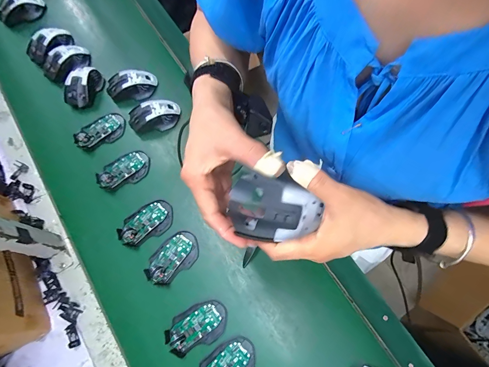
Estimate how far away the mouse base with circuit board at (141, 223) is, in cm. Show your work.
Endpoints: (118, 237), (172, 210)
Actual span ≈ 12.5 cm
Span in pixels = sqrt((172 - 118)^2 + (237 - 210)^2) = 60 px
Focal length ≈ 270 px
Depth = focal length * actual span / span in pixels = 270 * 12.5 / 60 = 56.2 cm
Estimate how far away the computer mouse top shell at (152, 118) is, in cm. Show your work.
Endpoints: (129, 118), (180, 113)
Actual span ≈ 11.9 cm
Span in pixels = sqrt((180 - 129)^2 + (118 - 113)^2) = 51 px
Depth = focal length * actual span / span in pixels = 270 * 11.9 / 51 = 63.0 cm
